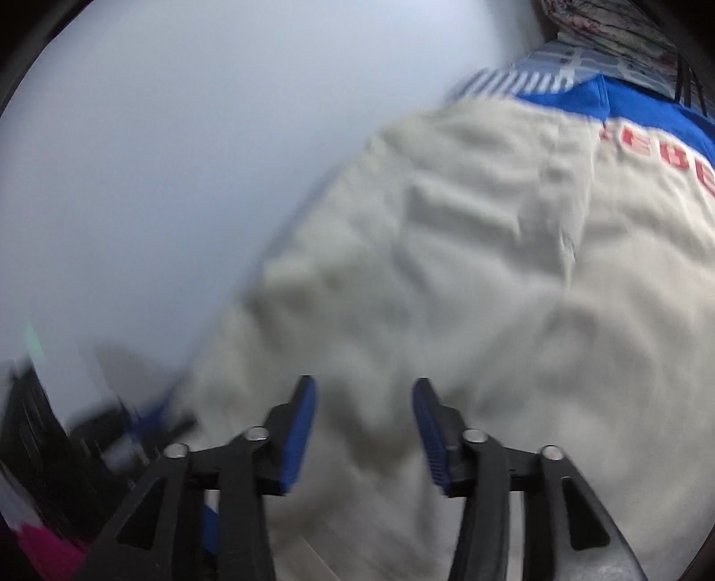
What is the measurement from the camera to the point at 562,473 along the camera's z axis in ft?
0.171

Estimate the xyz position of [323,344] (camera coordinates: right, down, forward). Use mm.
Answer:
(-21, 24, 188)

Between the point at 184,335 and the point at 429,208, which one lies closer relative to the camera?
the point at 429,208

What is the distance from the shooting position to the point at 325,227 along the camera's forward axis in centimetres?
24.5

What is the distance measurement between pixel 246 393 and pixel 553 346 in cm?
21.0

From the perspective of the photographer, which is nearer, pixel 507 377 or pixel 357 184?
pixel 507 377

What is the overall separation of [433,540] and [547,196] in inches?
9.03

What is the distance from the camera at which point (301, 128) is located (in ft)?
0.795

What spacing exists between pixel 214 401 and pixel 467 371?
0.202 metres

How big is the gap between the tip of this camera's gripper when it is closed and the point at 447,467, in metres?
0.068

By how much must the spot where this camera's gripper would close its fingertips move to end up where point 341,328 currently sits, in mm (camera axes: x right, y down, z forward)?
(-10, -24, 57)

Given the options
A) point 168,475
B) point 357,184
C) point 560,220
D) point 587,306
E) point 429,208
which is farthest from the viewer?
point 357,184

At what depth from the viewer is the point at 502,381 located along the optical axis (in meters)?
0.123

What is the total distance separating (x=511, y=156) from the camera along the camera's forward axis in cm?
18.4

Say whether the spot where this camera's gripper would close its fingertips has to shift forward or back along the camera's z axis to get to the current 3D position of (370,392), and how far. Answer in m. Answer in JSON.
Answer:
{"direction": "forward", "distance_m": 0.027}

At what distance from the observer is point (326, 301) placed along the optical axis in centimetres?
20.3

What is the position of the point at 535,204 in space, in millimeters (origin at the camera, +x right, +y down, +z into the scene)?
(129, -75, 156)

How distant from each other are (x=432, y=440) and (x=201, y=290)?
0.264 meters

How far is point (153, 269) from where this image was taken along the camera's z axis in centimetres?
21.5

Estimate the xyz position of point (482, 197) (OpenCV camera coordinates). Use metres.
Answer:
(0.097, -0.085, 0.180)

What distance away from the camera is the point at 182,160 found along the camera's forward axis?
0.188 metres

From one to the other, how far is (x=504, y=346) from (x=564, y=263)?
66 mm

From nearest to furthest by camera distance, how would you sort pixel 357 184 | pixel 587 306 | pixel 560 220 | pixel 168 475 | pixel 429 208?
1. pixel 168 475
2. pixel 587 306
3. pixel 560 220
4. pixel 429 208
5. pixel 357 184

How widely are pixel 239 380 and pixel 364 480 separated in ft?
0.429

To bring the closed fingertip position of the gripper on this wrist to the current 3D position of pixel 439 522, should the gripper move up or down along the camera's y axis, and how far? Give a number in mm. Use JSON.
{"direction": "down", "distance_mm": 68}

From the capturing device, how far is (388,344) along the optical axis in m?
0.164

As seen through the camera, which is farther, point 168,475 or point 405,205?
point 405,205
